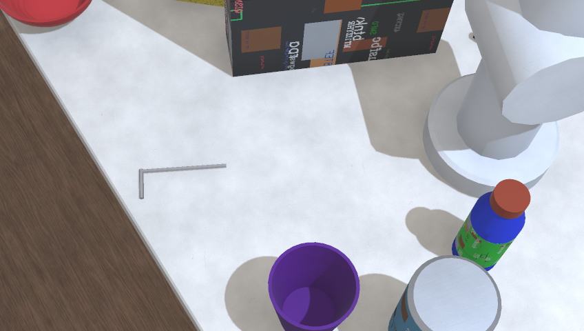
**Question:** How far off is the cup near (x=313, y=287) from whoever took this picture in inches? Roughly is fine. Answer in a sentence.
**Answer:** From the viewpoint of this photo, the cup near (x=313, y=287) is 29 in away.

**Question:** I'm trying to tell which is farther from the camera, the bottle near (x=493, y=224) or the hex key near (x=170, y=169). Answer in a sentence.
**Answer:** Comparing the bottle near (x=493, y=224) with the hex key near (x=170, y=169), the object at greater depth is the hex key.

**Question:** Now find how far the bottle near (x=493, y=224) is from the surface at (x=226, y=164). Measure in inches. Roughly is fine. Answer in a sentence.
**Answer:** The estimated distance from the bottle near (x=493, y=224) to the surface at (x=226, y=164) is 10 in.

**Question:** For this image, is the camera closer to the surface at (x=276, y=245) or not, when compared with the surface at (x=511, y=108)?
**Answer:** No.

